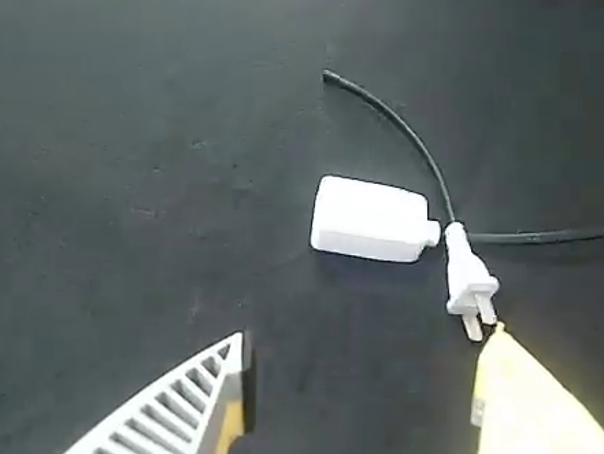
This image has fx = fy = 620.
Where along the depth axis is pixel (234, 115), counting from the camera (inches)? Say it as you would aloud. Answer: thirteen inches
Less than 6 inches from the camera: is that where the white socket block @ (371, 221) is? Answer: no
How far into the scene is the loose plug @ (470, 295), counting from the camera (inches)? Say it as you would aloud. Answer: ten inches
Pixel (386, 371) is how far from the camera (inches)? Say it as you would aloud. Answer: ten inches
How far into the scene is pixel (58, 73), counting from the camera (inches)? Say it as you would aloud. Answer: fourteen inches
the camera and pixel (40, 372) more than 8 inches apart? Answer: yes
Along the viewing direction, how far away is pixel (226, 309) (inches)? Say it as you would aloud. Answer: eleven inches
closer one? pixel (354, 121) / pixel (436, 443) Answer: pixel (436, 443)
